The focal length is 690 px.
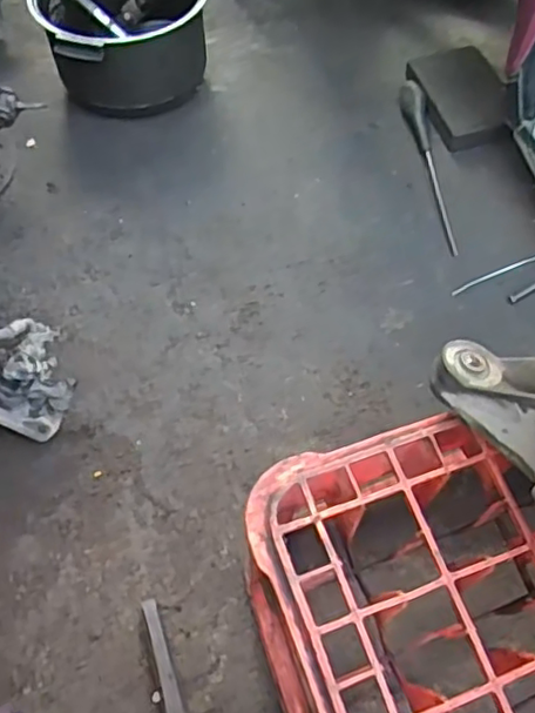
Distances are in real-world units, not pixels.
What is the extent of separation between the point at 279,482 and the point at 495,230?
0.57m

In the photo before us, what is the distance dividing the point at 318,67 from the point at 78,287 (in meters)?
0.53

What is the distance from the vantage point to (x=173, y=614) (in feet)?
2.23

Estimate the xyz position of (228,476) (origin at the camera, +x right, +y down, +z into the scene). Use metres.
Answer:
(-0.041, 0.126, 0.746)

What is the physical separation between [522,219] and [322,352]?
343 mm

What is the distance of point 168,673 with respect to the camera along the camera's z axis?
2.069 feet

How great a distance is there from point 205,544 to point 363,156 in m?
0.58

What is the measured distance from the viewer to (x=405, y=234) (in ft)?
3.00

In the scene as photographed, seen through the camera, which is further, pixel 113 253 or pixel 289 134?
pixel 289 134

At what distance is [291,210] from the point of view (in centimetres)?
92.6

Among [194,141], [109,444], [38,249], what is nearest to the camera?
[109,444]

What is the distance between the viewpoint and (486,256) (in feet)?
2.91

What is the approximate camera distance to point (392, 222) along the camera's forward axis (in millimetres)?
923

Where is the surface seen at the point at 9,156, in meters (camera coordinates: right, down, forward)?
(-0.351, -0.272, 0.943)

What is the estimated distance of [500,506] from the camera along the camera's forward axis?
19.15 inches

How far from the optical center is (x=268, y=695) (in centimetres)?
64.4

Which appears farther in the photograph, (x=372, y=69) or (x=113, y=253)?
(x=372, y=69)

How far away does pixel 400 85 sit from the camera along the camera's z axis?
3.376 ft

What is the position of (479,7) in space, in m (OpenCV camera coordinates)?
(0.362, -0.595, 1.140)

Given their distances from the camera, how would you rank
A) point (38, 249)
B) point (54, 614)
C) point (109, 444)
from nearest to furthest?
point (54, 614)
point (109, 444)
point (38, 249)

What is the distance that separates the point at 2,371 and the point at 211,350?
9.01 inches

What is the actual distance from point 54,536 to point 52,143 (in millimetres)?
543
